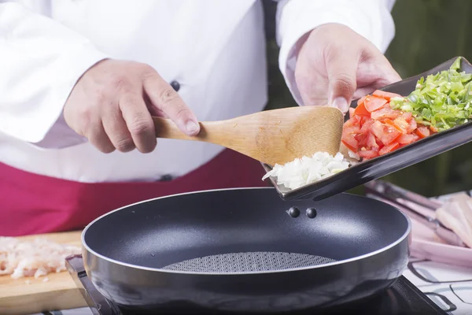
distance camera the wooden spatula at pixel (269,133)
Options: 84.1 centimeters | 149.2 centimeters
84.1 centimeters

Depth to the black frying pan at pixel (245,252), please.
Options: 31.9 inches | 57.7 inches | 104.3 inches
31.9 inches

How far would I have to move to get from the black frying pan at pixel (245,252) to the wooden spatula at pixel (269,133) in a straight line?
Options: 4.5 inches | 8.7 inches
4.5 inches

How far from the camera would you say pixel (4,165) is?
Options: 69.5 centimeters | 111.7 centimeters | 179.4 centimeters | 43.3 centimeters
111.7 centimeters

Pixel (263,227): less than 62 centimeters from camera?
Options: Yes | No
No

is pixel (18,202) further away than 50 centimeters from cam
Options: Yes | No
Yes

